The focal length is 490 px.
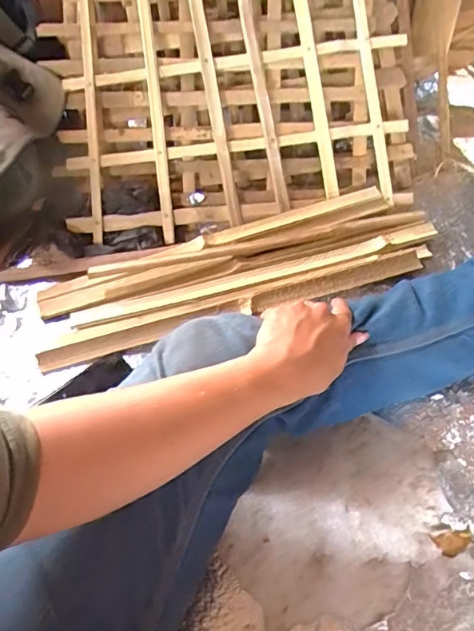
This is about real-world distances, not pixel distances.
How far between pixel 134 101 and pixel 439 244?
1.654 ft

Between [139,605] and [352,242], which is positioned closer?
[139,605]

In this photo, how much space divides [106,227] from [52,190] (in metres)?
0.104

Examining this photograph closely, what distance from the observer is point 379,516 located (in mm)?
495

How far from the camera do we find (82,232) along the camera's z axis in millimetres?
750

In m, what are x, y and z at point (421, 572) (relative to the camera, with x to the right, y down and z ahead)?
(0.180, 0.250, 0.479)

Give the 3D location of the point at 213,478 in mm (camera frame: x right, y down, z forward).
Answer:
(-20, 137, 416)

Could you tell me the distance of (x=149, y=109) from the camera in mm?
749

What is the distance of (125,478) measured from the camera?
343mm

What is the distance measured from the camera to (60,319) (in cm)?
65.6

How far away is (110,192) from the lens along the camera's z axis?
0.747 meters

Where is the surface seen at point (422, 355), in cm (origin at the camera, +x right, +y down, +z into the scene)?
(19.8, 4.2, 52.1)

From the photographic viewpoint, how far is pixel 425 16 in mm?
818

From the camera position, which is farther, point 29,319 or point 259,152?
point 259,152

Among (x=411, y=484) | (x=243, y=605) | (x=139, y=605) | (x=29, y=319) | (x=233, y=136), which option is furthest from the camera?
(x=233, y=136)

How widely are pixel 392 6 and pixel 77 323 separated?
0.680 m

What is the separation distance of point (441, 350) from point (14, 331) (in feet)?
1.732

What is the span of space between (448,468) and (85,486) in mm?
382

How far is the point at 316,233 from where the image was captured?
0.703m

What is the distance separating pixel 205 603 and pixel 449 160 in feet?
2.398

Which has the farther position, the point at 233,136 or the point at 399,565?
the point at 233,136

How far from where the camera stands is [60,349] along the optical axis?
0.621 m

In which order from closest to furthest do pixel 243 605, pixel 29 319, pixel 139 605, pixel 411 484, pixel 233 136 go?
pixel 139 605
pixel 243 605
pixel 411 484
pixel 29 319
pixel 233 136
